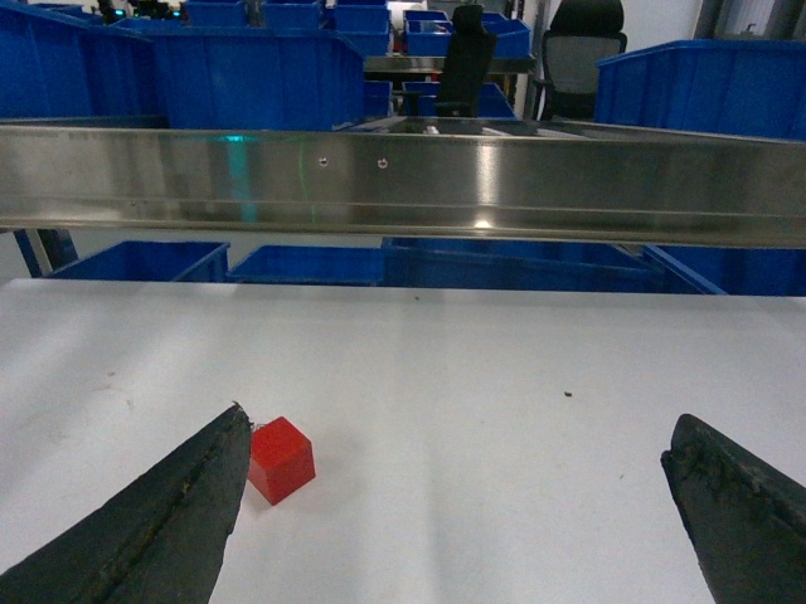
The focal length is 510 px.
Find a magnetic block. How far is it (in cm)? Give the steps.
Location: (281, 458)
Edges: (256, 428), (298, 488)
Size in pixels = sqrt((298 - 256)^2 + (488 - 428)^2) = 73 px
Real size: about 4.9 cm
Distance = focal length * real size / size in pixels = 510 * 4.9 / 73 = 34.2 cm
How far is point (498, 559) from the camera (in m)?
0.30
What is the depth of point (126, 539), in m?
0.07
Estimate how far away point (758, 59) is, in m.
0.91
